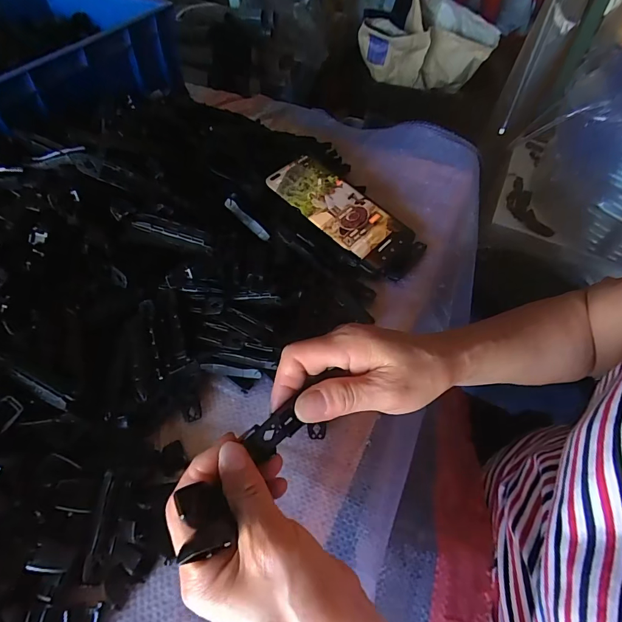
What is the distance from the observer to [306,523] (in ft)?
0.883

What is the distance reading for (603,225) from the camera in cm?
73.5

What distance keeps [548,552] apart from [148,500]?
0.796 feet

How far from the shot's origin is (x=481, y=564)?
0.314 m

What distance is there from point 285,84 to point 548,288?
2.993ft

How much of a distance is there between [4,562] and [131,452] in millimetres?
88

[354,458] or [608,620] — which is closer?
[608,620]

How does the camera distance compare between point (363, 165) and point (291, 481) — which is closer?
point (291, 481)

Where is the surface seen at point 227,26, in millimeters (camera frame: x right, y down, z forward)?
(-170, -583, 789)

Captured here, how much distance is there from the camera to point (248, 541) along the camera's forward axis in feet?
0.606

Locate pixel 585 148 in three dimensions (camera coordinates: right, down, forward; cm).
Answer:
(47.3, -28.1, 66.3)

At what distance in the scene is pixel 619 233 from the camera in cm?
72.3

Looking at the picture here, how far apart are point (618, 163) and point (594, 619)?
0.757 meters

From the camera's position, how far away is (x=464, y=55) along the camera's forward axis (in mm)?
1013

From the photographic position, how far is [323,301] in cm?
35.3

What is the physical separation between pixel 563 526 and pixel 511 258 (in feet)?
2.121

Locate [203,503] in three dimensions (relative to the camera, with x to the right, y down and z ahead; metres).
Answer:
(-0.053, 0.095, 0.196)

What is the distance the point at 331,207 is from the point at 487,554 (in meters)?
0.347

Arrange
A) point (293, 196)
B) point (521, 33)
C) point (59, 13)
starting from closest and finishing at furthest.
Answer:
point (293, 196)
point (59, 13)
point (521, 33)

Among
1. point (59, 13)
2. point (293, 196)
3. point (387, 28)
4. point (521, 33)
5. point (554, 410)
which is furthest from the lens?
point (521, 33)

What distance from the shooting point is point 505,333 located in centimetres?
29.8

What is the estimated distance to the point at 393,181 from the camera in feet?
1.602
